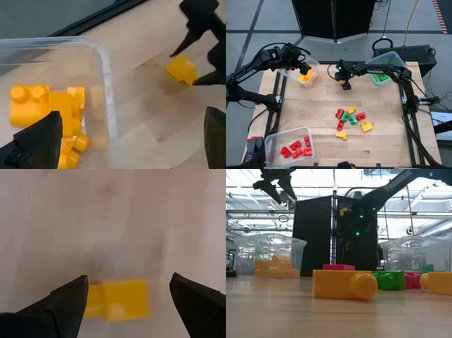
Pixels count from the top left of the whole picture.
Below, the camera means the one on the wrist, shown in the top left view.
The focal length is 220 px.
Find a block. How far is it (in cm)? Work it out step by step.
Position in the image: (181, 70)
Edge pixels: (175, 80), (190, 61)
Apparent size = sqrt((190 - 175)^2 + (80 - 61)^2) = 24 px
True size ≈ 4.3 cm
Distance from the camera = focal length * true size / apparent size = 220 * 4.3 / 24 = 39.4 cm
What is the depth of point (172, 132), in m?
0.396
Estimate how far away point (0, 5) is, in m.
1.388
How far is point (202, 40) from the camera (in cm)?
45.1
